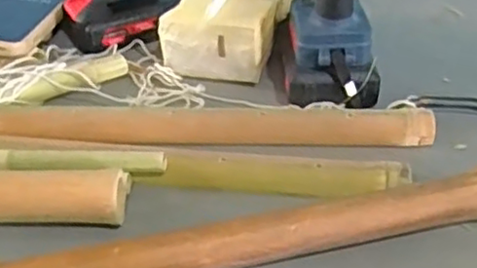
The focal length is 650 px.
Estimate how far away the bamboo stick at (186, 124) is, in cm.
50.7
